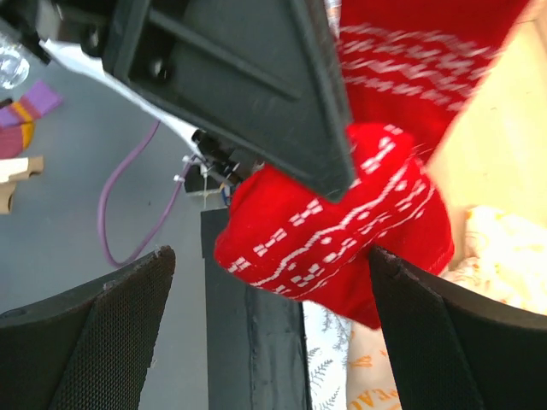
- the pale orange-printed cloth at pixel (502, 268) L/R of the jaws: Right.
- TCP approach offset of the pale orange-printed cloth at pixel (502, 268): 9 centimeters.
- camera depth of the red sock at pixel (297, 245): 12 centimeters.
